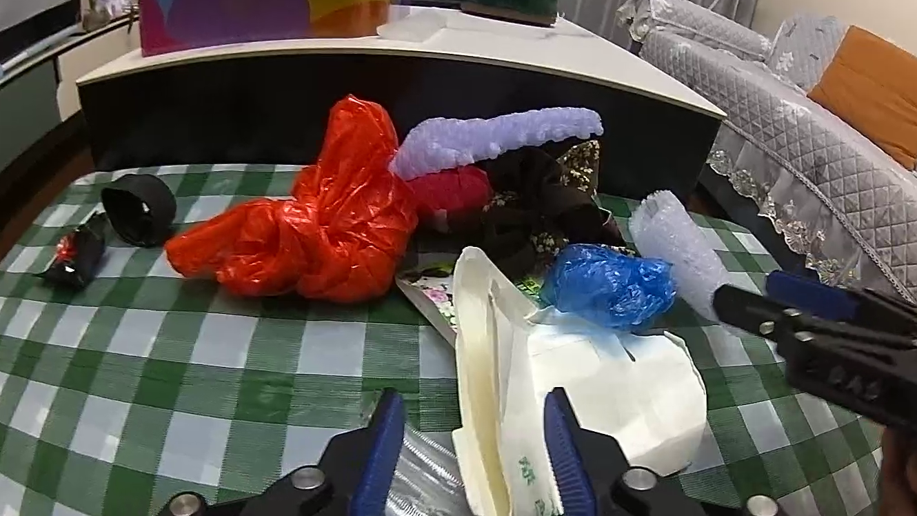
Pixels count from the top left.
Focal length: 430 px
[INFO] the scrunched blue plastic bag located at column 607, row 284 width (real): 3 cm
